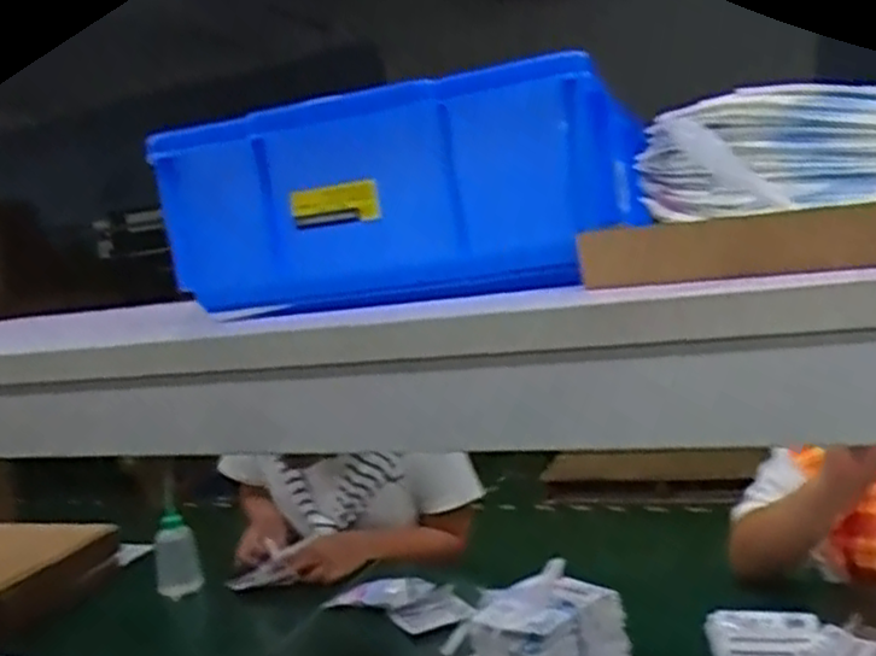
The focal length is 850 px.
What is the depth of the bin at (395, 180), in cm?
48.5
